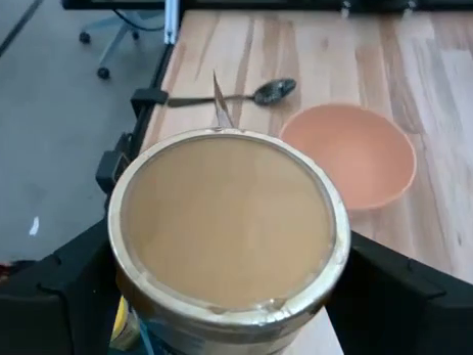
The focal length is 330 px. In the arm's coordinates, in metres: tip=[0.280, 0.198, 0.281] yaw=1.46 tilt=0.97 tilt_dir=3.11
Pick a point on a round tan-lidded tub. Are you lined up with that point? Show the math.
Round tan-lidded tub: at (231, 230)
Where the gripper would land if lowered straight down: (221, 228)
Gap right in the image: about 0.002 m
Gap up in the image: about -0.012 m
Image right, in the arm's axes = (cos(yaw), sin(yaw)) = (cos(1.46), sin(1.46)) = (0.111, 0.994)
Image up, in the arm's axes = (-sin(yaw), cos(yaw)) = (-0.994, 0.111)
Move = gap right * image right + gap up * image up = 0.002 * (0.111, 0.994) + (-0.012) * (-0.994, 0.111) = (0.012, 0.001) m
New position = tip + move = (0.280, 0.198) + (0.012, 0.001) = (0.292, 0.199) m
Length of the move = sqrt(0.012^2 + 0.001^2) = 0.012 m
Lined up (within 0.02 m)? 0.012 < 0.02, so yes
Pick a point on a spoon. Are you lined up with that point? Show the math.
Spoon: at (278, 88)
Where the gripper would land if lowered straight down: (221, 228)
Gap right in the image: about 0.095 m
Gap up in the image: about 0.350 m
Image right, in the arm's axes = (cos(yaw), sin(yaw)) = (cos(1.46), sin(1.46)) = (0.111, 0.994)
Image up, in the arm's axes = (-sin(yaw), cos(yaw)) = (-0.994, 0.111)
Move = gap right * image right + gap up * image up = 0.095 * (0.111, 0.994) + 0.350 * (-0.994, 0.111) = (-0.337, 0.133) m
New position = tip + move = (0.280, 0.198) + (-0.337, 0.133) = (-0.057, 0.331) m
Length of the move = sqrt((-0.337)^2 + 0.133^2) = 0.362 m
Lined up (within 0.02 m)? 0.362 >= 0.02, so no
